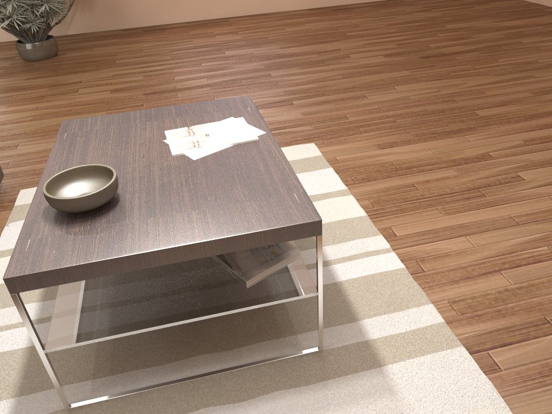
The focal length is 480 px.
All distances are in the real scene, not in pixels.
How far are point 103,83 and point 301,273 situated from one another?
3.55 metres

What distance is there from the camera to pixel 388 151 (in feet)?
9.59

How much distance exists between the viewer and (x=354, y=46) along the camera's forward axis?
5.01m

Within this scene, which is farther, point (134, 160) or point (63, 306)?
point (134, 160)

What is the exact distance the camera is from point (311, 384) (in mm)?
1550

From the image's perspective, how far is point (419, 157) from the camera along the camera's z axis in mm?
2836

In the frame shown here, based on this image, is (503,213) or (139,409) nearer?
(139,409)

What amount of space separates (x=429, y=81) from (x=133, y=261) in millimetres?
3362

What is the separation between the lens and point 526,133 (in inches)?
119

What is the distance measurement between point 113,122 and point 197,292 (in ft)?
3.10

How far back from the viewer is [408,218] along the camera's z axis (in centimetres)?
232

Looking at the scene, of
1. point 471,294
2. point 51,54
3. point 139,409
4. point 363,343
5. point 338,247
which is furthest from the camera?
point 51,54

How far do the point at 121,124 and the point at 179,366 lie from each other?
3.44 ft

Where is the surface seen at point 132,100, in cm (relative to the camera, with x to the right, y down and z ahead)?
(-119, -89, 399)

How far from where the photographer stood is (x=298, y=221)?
1.36 meters

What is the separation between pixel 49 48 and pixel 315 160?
3.91 meters

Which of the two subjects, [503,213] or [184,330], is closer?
[184,330]

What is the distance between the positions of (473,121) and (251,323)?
7.42ft

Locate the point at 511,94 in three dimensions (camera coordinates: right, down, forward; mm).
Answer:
(1773, -847, 3601)

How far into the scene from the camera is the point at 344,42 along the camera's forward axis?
5.15 meters

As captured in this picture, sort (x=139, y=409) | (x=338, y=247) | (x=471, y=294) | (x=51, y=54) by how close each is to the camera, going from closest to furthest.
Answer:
(x=139, y=409), (x=471, y=294), (x=338, y=247), (x=51, y=54)

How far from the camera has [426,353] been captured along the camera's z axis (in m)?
1.62

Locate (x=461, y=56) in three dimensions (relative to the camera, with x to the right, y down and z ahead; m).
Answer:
(1.74, -1.42, 4.49)
